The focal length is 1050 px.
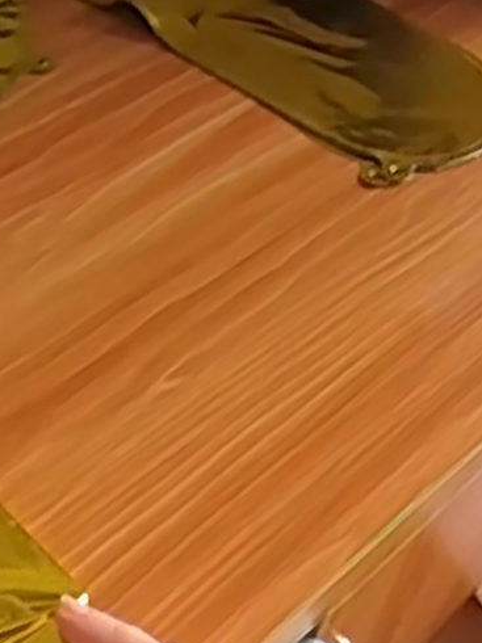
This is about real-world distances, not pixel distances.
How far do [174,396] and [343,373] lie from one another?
2.81 inches

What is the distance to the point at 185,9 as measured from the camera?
1.852ft

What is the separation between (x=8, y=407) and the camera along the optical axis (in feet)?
1.33

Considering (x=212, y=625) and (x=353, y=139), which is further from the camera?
(x=353, y=139)

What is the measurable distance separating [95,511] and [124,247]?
0.13 meters

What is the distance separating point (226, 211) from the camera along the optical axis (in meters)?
0.48

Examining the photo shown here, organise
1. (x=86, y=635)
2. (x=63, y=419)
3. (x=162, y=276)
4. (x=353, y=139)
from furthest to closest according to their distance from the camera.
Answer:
(x=353, y=139) > (x=162, y=276) > (x=63, y=419) > (x=86, y=635)

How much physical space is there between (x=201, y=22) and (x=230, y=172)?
0.11m

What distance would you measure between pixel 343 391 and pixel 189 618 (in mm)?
117

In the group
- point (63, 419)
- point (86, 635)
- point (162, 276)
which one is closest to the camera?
point (86, 635)

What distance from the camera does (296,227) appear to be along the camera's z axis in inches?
18.91

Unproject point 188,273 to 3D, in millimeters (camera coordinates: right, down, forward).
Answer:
(-23, -21, 455)

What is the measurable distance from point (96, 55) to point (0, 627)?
31.4 centimetres

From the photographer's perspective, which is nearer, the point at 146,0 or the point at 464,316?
the point at 464,316

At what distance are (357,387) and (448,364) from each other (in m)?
0.04

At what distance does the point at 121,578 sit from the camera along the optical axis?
36.2 cm

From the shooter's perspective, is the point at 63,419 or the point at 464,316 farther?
the point at 464,316

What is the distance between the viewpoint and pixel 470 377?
439mm

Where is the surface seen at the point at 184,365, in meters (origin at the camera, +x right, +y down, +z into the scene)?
(-0.023, 0.018, 0.426)

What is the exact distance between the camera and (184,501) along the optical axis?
0.38 metres

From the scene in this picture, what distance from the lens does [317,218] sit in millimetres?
487

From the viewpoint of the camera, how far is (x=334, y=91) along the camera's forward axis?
546 millimetres

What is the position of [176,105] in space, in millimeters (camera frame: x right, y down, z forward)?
(-33, -109, 524)
